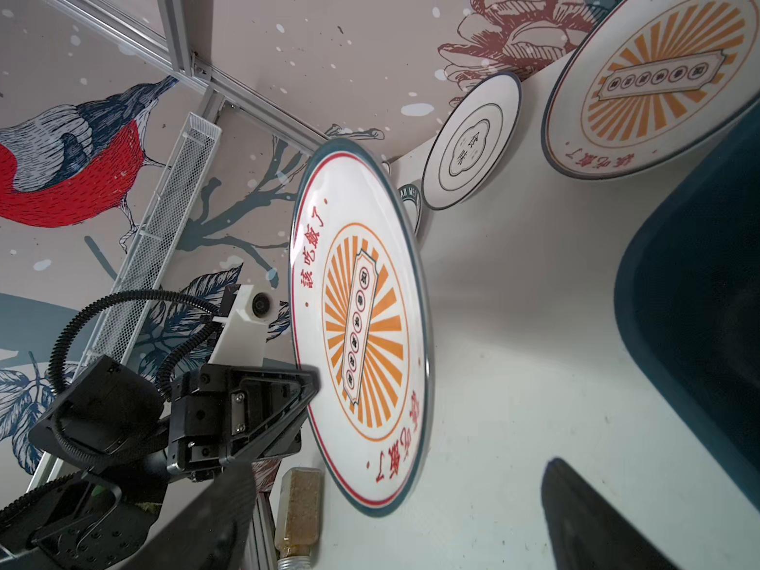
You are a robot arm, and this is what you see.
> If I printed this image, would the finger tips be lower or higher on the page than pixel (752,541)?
Higher
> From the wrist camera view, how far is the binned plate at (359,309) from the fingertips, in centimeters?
Around 9cm
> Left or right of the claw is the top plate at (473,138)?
Right
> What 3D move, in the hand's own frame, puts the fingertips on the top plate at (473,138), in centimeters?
11cm right, then 6cm up, then 42cm forward
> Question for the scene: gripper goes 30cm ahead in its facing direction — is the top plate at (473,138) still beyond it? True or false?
True
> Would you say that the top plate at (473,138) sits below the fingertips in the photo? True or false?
False
